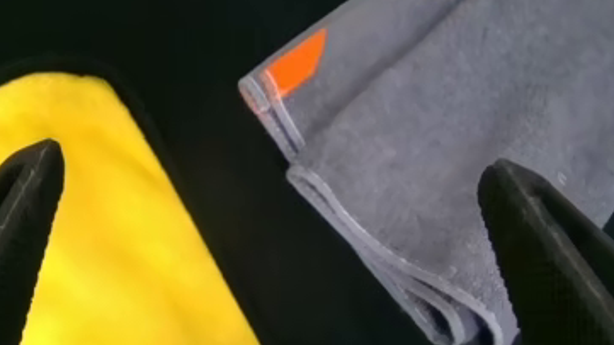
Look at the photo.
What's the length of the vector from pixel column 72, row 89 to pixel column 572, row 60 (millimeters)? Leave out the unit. 305
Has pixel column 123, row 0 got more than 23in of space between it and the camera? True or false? false
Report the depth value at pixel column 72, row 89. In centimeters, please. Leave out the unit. 25.9
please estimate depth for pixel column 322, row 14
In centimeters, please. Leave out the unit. 33.1
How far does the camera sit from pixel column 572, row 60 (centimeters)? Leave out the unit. 38.3
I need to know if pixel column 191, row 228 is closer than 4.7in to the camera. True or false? false
